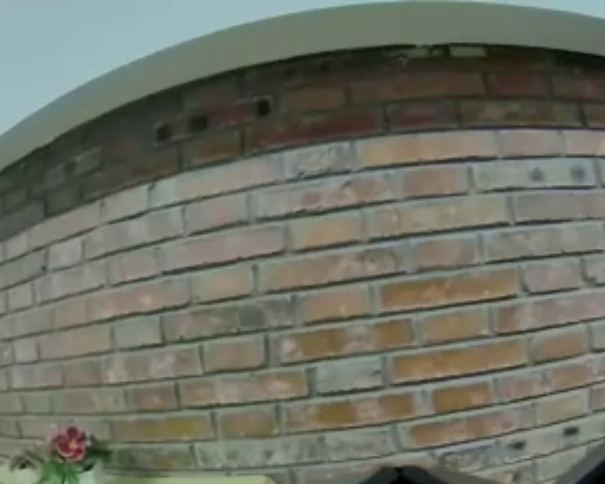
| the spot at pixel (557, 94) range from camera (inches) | 18.2 |
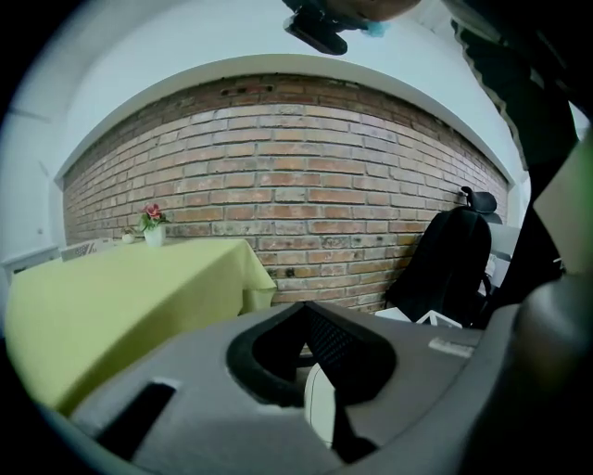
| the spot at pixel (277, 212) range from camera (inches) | 19.7 |
